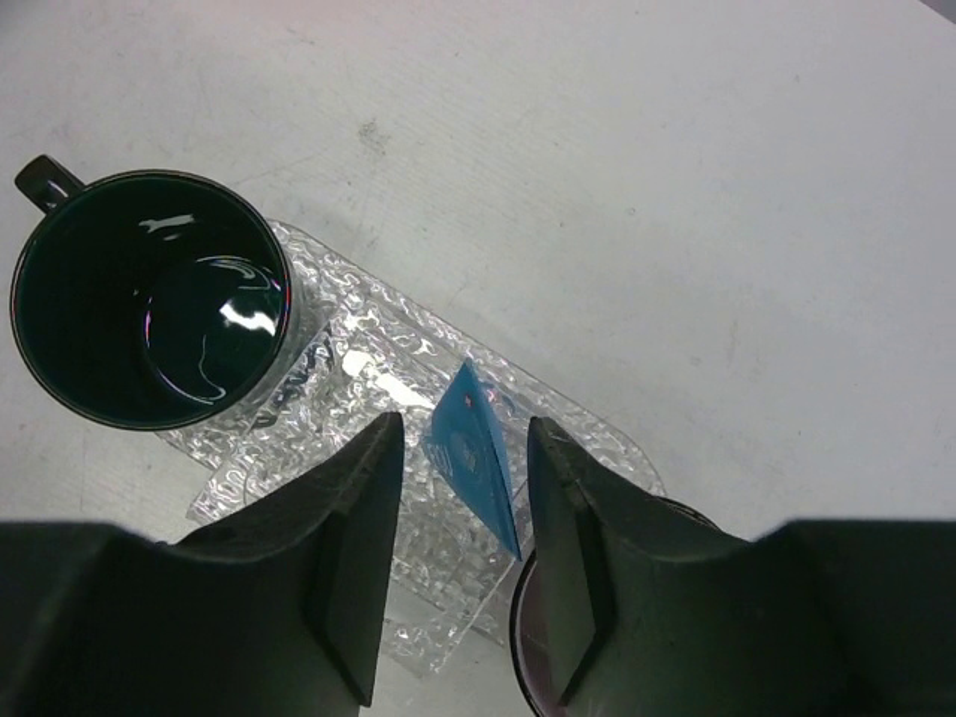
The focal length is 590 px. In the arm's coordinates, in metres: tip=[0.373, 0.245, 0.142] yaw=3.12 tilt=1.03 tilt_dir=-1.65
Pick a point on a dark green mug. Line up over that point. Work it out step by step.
Dark green mug: pixel (154, 292)
Where the gripper would land: (463, 430)
Error right in the picture: about -0.129 m
Error up in the picture: about 0.063 m
Picture right, in the arm's axes = (cos(yaw), sin(yaw)) = (cos(3.12), sin(3.12)) = (-1.000, 0.022)
Picture up, in the arm's axes = (-sin(yaw), cos(yaw)) = (-0.022, -1.000)
Move = error right * picture right + error up * picture up = -0.129 * (-1.000, 0.022) + 0.063 * (-0.022, -1.000) = (0.128, -0.066) m
Goal = tip + move = (0.373, 0.245) + (0.128, -0.066) = (0.501, 0.179) m
Length of the move = sqrt(0.128^2 + (-0.066)^2) = 0.144 m
Lined up to begin with (within 0.02 m)? 0.144 >= 0.02, so no
